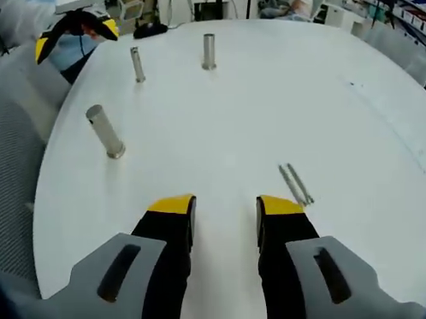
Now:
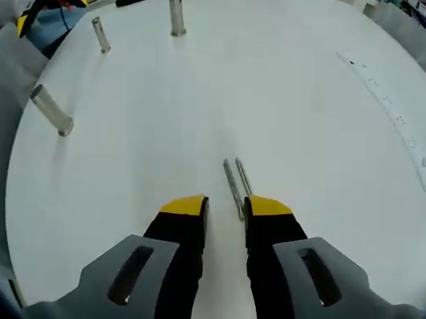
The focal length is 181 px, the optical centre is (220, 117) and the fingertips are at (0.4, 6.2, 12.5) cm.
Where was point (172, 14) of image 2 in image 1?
[205, 49]
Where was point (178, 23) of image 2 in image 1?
[210, 58]
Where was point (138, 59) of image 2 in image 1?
[179, 89]
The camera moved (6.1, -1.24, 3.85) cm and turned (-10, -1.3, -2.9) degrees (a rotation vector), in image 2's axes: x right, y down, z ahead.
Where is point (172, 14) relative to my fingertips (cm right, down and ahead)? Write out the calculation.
In image 1: (205, 49)
Lens distortion: too large to triangulate
Depth ≈ 23.6 cm
Right of the camera ≈ -7.3 cm
Down from the camera ≈ -15.7 cm
Offset = (right, down, depth) − fingertips = (-7.3, -15.7, 23.6) − (0.4, 6.2, 12.5) = (-7.7, -21.9, 11.1) cm
Between the fingers? no
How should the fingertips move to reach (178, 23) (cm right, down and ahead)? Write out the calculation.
In image 1: (210, 58)
Lens distortion: too large to triangulate
Depth ≈ 24.8 cm
Right of the camera ≈ -6.5 cm
Down from the camera ≈ -14.5 cm
Offset = (right, down, depth) − fingertips = (-6.5, -14.5, 24.8) − (0.4, 6.2, 12.5) = (-6.9, -20.7, 12.3) cm
Between the fingers? no
